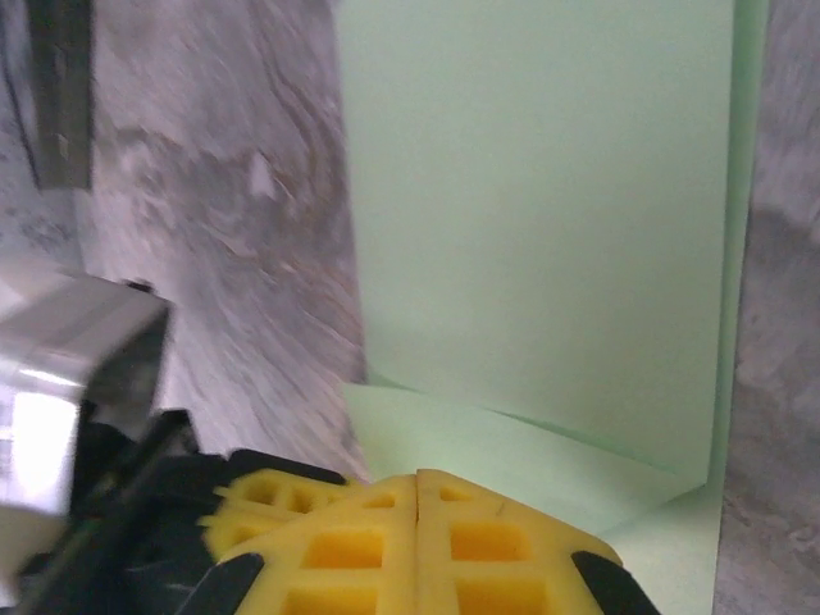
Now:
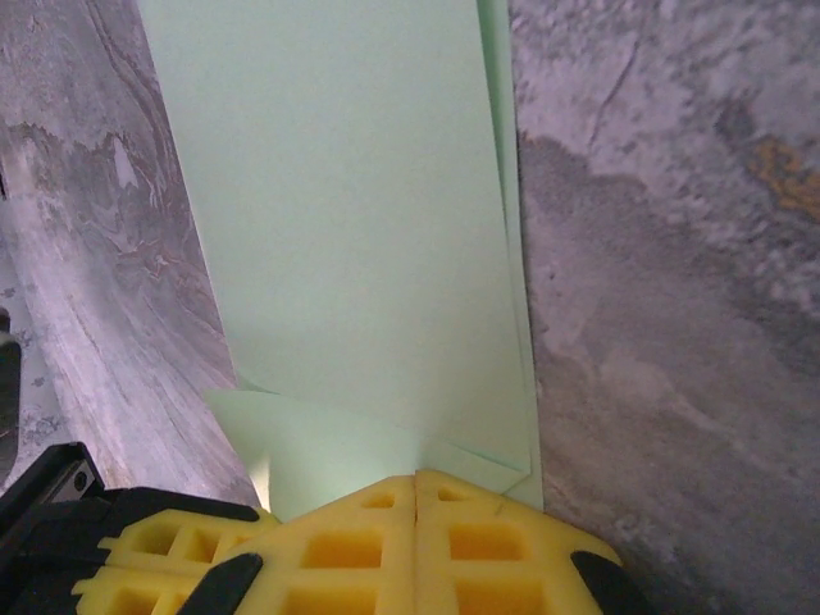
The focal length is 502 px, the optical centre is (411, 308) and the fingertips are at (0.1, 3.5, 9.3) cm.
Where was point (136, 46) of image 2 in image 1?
[308, 78]
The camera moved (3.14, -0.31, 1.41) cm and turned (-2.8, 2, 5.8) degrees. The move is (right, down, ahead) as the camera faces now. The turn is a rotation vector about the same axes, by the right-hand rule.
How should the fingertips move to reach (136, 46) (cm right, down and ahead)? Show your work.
Same point in image 1: (308, 78)
Lens distortion: small
With the camera's turn undone = (308, 78) rotated by (2.8, -2, -5.8) degrees = (262, 58)
Parallax in x = 262 - 136 = 126 px
Pixels from centre = 262 - 411 = -149 px
Depth = (focal length * move right - pixels from centre * move ahead) / parallax = (502 * 3.14 - (-149) * 1.41) / 126 = (1576.28 - (-210.09)) / 126 = 1786.37 / 126 = 14.2 cm
Right of the camera ≈ -7.9 cm
Down from the camera ≈ -7.5 cm
From the fingertips = (right, down, depth) - fingertips = (-7.9, -7.5, 14.2) - (0.1, 3.5, 9.3) = (-8.0, -11.0, 4.9) cm
If I closed now, would that point be between the fingertips? no
